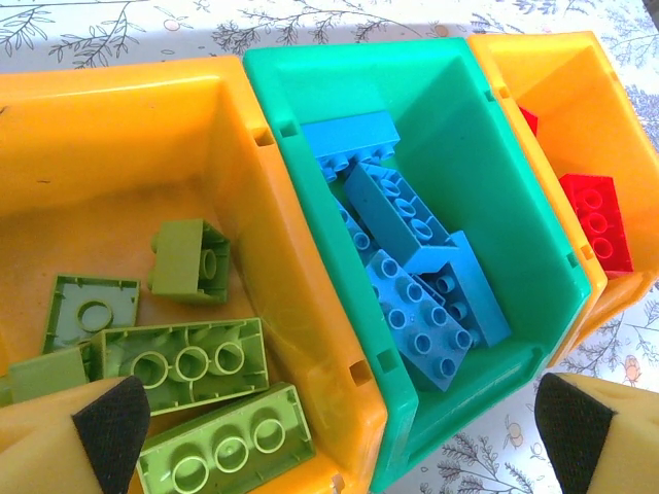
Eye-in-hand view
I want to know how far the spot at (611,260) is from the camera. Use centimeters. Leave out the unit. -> 23.7
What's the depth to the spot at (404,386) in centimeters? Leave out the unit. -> 13.5
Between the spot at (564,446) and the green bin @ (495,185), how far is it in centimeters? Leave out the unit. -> 14.4
